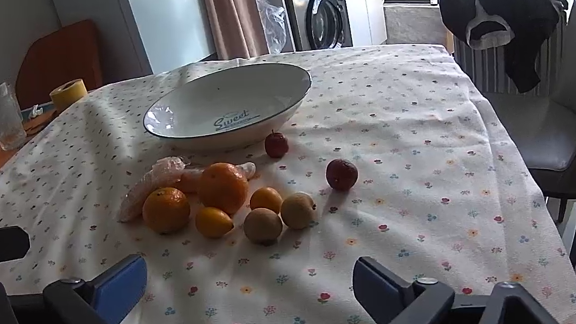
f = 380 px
Suppose the robot is aiming for the small tan round fruit at column 261, row 225 but is positioned above the yellow tape roll by mistake. To fix this, should it move left or right? Answer: right
Splitting the picture with one vertical line so the orange at column 166, row 209 and the small tan round fruit at column 261, row 225 land on different sides, which side gets the orange at column 166, row 209: left or right? Answer: left
Scanning the picture left to right like English text, which would you reach first, the orange at column 166, row 209 or the yellow tape roll? Answer: the yellow tape roll
Cropping in from just one edge, from which edge, top or bottom, would the orange at column 166, row 209 survive longer than the yellow tape roll? Answer: top
If your eyes travel down the frame, which of the small tan round fruit at column 261, row 225 or the yellow tape roll is the final one they meet? Answer: the small tan round fruit
